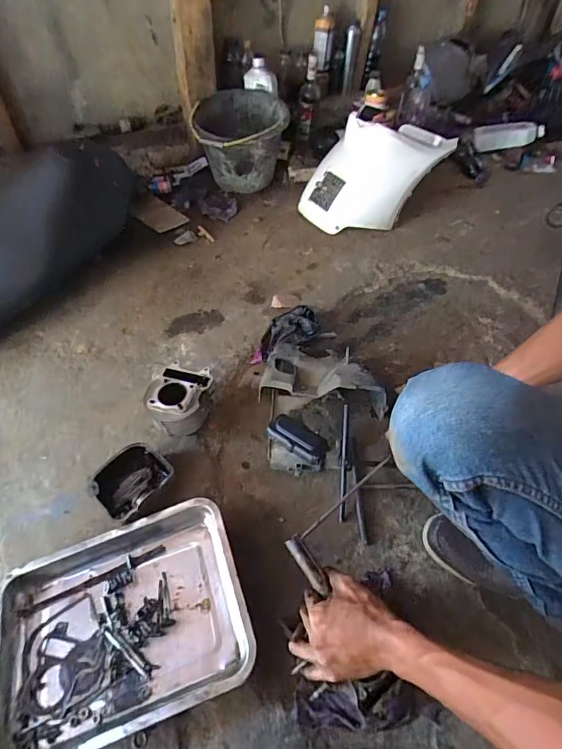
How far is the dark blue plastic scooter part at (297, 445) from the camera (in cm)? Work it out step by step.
Endpoints: (270, 422), (326, 458)
Actual size ≈ 11.6 cm
Apparent size = √((326 - 270)² + (458 - 422)²) = 67 px
Focal length ≈ 420 px
Distance = focal length · actual size / apparent size = 420 · 11.6 / 67 = 72.7 cm
